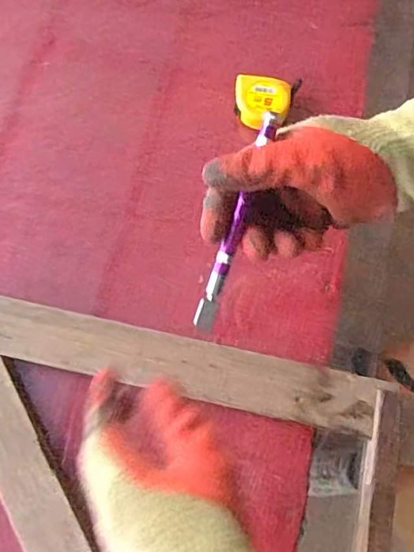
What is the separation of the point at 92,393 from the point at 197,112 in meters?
0.414

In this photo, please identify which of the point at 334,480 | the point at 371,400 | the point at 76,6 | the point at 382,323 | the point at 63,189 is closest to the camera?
the point at 371,400

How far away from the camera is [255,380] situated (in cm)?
54.5

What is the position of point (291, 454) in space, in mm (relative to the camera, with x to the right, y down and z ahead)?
(92, 190, 554)

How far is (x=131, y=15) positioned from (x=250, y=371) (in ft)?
1.705

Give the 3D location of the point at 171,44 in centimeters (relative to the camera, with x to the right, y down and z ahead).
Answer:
(-5.0, -32.6, 68.6)

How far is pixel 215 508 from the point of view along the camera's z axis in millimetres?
315

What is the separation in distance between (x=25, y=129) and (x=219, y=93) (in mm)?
260

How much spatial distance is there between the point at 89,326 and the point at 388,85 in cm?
153.4

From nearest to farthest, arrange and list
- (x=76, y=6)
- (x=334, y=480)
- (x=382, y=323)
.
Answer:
1. (x=76, y=6)
2. (x=334, y=480)
3. (x=382, y=323)

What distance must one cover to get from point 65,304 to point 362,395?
1.106 ft

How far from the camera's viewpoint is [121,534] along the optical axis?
330mm

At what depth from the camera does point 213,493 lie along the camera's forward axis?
1.038ft

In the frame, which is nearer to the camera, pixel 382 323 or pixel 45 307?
pixel 45 307

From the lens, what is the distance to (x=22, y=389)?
55.7cm

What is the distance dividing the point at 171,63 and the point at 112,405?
19.24 inches

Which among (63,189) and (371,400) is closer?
(371,400)

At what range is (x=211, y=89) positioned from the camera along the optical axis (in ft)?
2.197

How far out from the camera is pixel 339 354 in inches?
51.34

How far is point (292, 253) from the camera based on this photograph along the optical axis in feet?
1.210

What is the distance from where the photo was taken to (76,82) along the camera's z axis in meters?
0.672

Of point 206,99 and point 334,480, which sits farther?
point 334,480

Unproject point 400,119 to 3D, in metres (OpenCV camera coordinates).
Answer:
(0.138, -0.111, 0.343)
